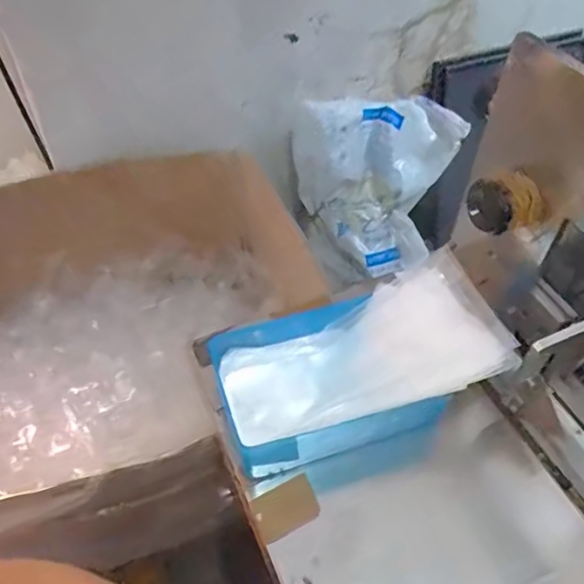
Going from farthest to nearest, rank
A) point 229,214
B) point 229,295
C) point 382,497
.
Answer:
1. point 229,295
2. point 229,214
3. point 382,497

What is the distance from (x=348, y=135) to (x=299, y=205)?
214 mm

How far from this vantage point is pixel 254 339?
0.527m

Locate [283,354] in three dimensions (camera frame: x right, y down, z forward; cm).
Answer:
(-0.8, 6.2, 54.2)

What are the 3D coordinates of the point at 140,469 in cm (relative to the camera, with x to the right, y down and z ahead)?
(-15.5, 18.2, 56.3)

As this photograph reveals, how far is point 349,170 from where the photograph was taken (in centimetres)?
136.8

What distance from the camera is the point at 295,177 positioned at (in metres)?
1.352

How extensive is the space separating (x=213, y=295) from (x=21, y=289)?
32.7 cm

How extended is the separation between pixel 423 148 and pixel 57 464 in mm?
1174

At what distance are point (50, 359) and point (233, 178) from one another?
391 mm

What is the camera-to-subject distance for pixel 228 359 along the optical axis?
52.3cm

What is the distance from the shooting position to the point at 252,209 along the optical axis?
91.2 cm

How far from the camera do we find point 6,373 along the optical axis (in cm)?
81.3

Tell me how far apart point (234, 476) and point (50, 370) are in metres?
0.451

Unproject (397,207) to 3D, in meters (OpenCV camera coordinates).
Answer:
(0.284, -0.226, 1.469)

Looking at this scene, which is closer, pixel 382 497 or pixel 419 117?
pixel 382 497

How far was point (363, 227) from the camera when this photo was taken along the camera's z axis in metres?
1.403

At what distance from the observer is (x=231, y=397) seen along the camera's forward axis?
20.53 inches

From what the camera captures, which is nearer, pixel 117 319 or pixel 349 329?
pixel 349 329

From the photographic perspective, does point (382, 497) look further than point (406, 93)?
No

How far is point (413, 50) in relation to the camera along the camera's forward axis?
146.0 cm

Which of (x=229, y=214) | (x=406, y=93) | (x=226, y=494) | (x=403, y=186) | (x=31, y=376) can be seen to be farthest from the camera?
(x=406, y=93)

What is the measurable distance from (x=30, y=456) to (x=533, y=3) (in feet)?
5.464
